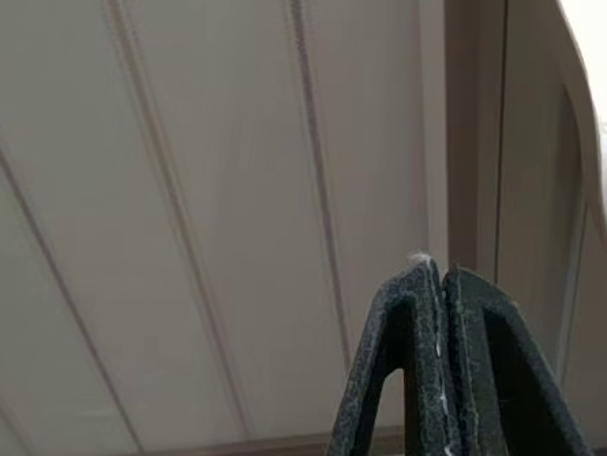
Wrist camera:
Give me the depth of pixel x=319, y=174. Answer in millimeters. Roughly 783 mm
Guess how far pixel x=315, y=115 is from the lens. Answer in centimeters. Roughly 73.5 cm
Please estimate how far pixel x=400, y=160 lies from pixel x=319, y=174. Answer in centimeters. Roughly 7.1 cm
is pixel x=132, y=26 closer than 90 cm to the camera Yes
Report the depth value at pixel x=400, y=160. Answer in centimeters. Roughly 77.1 cm
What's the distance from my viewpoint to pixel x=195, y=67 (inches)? Roughly 27.3 in
